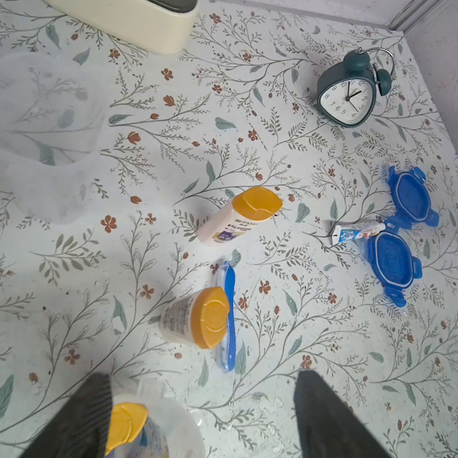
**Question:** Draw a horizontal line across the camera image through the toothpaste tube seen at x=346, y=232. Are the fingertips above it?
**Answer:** no

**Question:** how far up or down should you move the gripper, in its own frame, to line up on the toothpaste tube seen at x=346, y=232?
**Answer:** down by 12.7 cm

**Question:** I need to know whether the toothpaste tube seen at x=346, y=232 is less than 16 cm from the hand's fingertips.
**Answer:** no

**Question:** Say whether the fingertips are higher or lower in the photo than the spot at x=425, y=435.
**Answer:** higher

